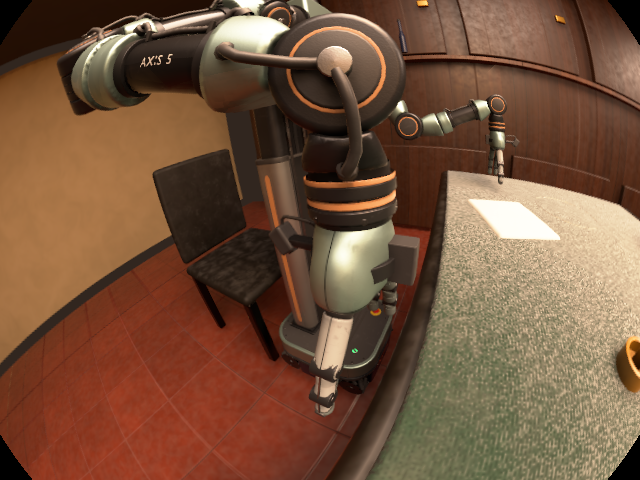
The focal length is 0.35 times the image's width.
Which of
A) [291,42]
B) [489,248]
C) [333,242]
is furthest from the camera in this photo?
[489,248]

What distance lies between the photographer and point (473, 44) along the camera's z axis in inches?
40.35

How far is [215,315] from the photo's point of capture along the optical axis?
48.88 inches

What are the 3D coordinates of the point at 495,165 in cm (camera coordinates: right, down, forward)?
(62.6, -26.6, 60.4)

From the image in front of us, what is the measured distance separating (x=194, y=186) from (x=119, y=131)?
2.52m

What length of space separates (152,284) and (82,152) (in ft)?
6.79

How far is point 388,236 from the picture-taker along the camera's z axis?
0.458 ft

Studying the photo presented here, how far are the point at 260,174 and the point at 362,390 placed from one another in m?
0.93

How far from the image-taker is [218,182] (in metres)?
1.22

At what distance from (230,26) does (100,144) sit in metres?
3.49

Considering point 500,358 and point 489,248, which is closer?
point 500,358

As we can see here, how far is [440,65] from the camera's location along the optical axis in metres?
1.35

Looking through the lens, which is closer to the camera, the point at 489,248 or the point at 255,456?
the point at 489,248

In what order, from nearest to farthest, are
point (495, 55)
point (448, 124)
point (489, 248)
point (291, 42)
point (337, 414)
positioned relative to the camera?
1. point (291, 42)
2. point (489, 248)
3. point (448, 124)
4. point (337, 414)
5. point (495, 55)

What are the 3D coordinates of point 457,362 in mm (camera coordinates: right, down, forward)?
(126, 112, 159)

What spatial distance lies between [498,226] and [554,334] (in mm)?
269

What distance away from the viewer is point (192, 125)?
295.1 centimetres

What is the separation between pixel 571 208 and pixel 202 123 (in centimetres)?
430.6

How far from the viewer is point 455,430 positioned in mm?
105

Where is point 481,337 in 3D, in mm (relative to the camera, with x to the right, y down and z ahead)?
(164, 99, 173)

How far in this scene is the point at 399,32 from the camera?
50.14 inches

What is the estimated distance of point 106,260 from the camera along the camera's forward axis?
2109 mm

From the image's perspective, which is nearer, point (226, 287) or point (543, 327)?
point (543, 327)
